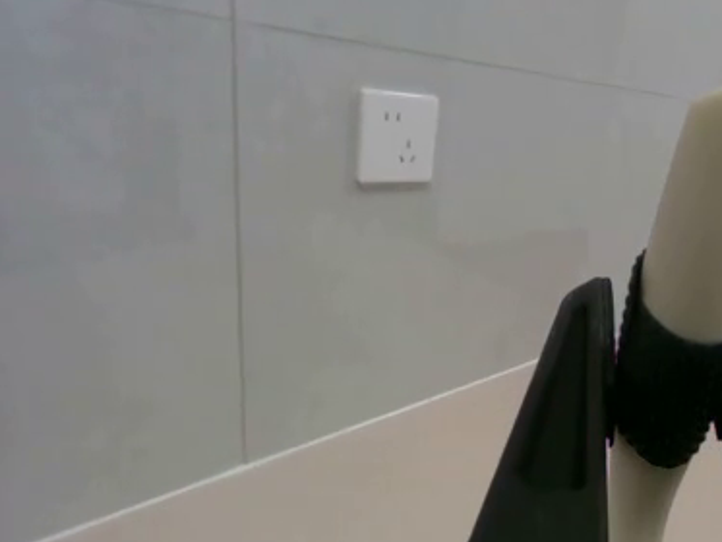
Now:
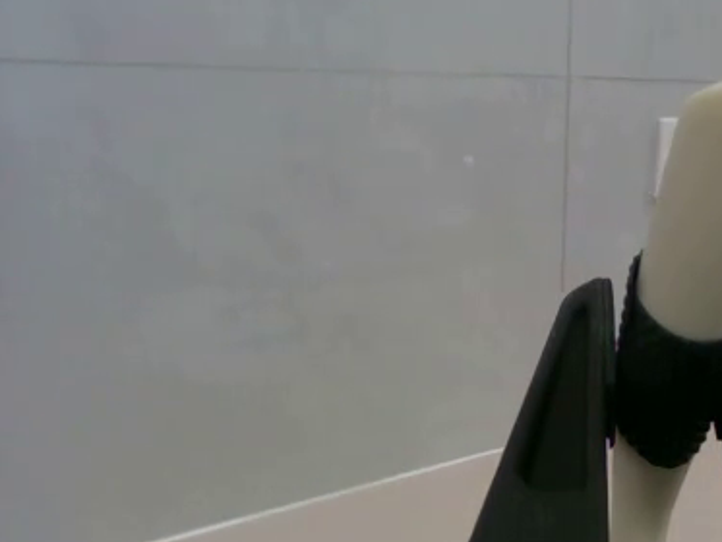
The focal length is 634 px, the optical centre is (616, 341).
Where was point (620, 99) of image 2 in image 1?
[309, 59]
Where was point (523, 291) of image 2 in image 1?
[180, 294]
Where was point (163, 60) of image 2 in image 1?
out of view
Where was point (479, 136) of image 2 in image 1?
[91, 81]
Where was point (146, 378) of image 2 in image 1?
out of view
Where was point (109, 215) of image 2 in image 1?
out of view
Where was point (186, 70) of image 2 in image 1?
out of view
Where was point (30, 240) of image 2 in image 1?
out of view
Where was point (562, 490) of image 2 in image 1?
on the gripper
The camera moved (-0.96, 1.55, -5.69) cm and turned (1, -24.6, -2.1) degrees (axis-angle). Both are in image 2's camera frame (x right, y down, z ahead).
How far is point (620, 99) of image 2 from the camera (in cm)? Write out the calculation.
Match in image 1: (309, 59)
Lens distortion: small
Corrected for the turn = (309, 59) rotated by (-1, 24.6, 2.1) degrees = (612, 94)
Disparity in x = 612 - 620 = -8 px, too small to triangulate
Depth by eye ≈ 63.3 cm
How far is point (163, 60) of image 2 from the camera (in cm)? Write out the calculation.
Match in image 1: out of view, so can't triangulate
Depth by eye ≈ 43.2 cm
